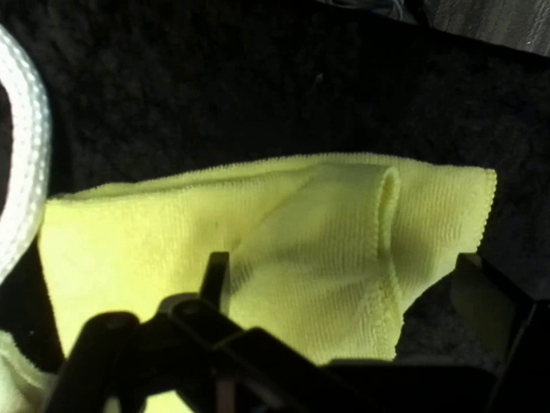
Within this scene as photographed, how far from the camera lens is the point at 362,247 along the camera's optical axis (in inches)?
6.47

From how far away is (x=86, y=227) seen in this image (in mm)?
173

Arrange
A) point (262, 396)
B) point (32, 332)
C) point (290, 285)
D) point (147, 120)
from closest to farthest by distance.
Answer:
1. point (262, 396)
2. point (290, 285)
3. point (147, 120)
4. point (32, 332)

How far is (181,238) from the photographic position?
7.00 inches

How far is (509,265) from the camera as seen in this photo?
206 mm

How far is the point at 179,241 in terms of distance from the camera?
0.178 m

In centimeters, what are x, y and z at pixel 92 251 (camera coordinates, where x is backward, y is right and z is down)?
(-17.6, -7.7, 1.9)

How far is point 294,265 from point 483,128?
0.106 m

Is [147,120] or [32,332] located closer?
[147,120]

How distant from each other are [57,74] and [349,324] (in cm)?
16.2

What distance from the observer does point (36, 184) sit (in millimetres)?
169

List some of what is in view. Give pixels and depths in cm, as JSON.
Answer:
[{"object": "floor", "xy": [543, 28], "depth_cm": 111.7}]

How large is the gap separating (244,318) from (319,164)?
71 millimetres

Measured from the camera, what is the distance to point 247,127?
187 mm

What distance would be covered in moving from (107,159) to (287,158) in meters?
0.081

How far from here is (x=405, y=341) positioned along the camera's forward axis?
214mm

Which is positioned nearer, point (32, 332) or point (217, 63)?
point (217, 63)

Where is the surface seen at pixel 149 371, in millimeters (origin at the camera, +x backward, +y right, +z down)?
(-110, -33, 44)
